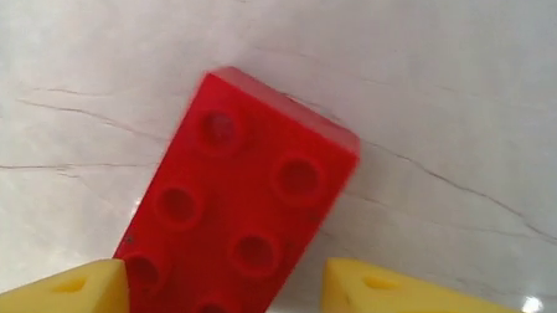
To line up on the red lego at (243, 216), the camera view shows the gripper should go up.
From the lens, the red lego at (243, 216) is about 0.088 metres away.
